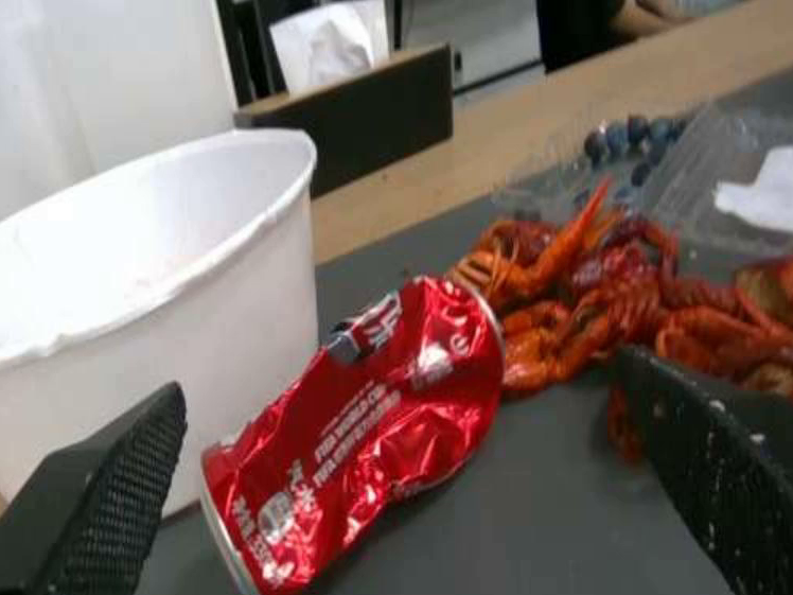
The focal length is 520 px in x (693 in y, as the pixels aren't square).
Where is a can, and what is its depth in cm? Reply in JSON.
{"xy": [353, 443], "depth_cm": 19.2}
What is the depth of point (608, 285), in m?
0.250
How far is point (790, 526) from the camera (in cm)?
7.1
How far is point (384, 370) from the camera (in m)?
0.201
